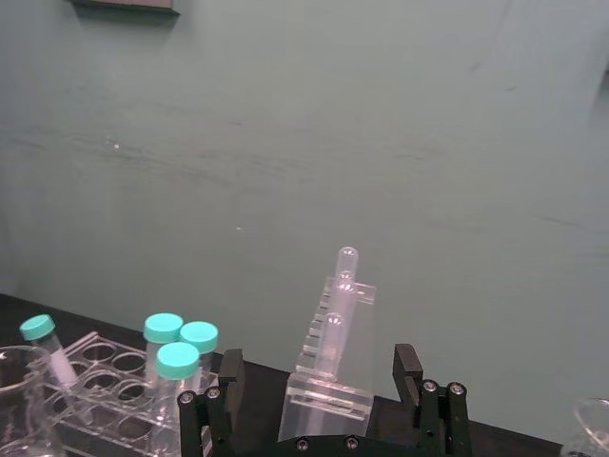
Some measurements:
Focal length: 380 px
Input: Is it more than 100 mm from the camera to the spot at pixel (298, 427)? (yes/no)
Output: yes
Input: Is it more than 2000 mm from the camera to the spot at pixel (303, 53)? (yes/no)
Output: no
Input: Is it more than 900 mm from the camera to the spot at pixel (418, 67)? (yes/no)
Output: no
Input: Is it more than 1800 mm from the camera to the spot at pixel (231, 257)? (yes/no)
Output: no
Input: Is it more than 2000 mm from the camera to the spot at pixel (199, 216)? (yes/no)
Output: no
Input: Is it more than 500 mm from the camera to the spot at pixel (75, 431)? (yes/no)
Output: no
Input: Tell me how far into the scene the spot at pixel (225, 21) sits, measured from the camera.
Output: ~744 mm
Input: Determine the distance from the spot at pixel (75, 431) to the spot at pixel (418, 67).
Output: ~735 mm
